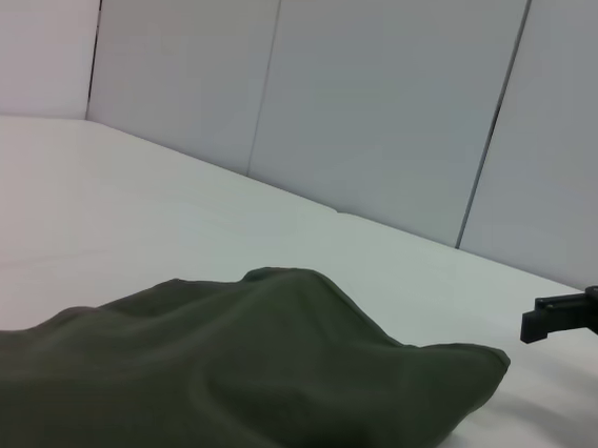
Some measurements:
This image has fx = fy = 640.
Distance from camera: which is greater, the surface at (425, 171) or the surface at (114, 200)? Answer in a sentence.
Answer:
Between the surface at (425, 171) and the surface at (114, 200), the object deeper in the scene is the surface at (425, 171).
distance camera the surface at (471, 226)
Give it in centimeters. Round it. Answer in a sentence.
Answer:
Measured from the camera, the surface at (471, 226) is 90 cm away.
If you stretched a string from the surface at (103, 184) straight to the surface at (471, 226), how long would it be in centimeters? Round it. Answer in a sentence.
Answer:
distance from the surface at (103, 184) to the surface at (471, 226) is roughly 50 cm
